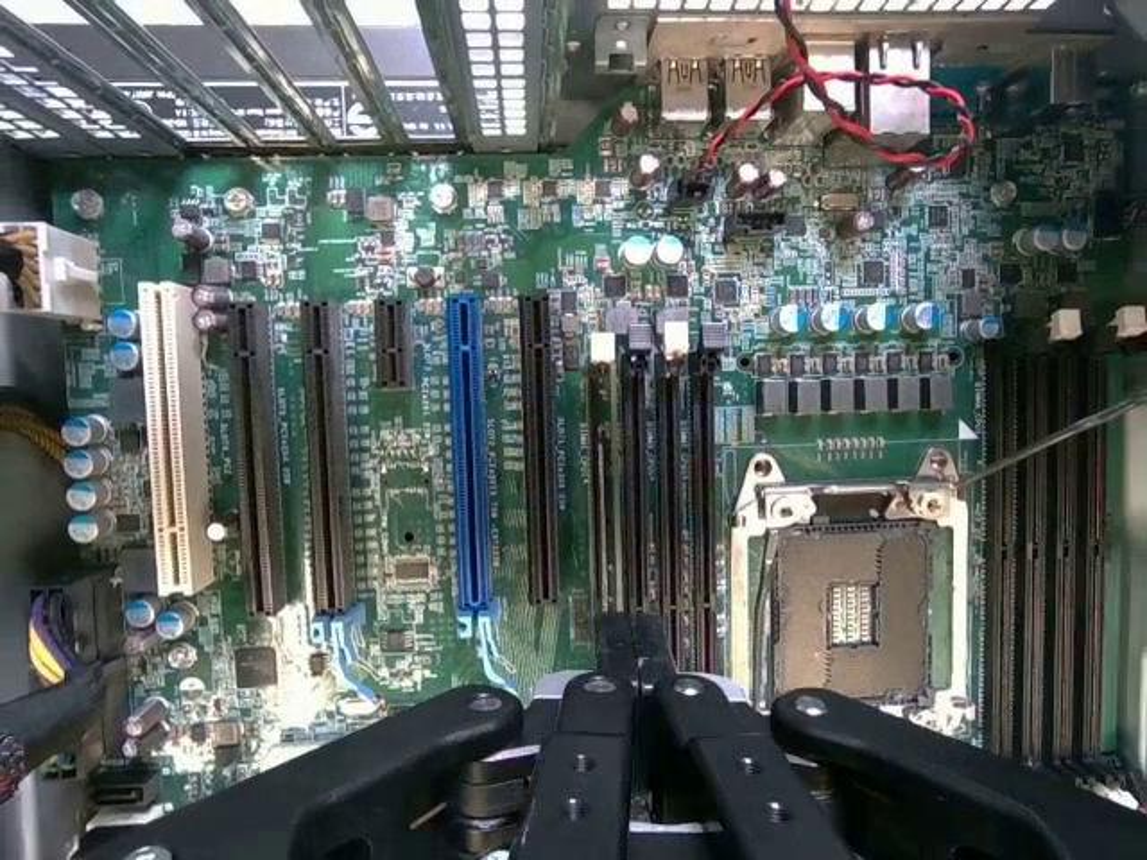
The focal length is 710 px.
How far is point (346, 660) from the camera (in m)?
0.202
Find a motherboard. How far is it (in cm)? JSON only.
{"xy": [443, 411], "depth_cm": 21.1}
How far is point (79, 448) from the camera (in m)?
0.197
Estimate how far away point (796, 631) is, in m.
0.219
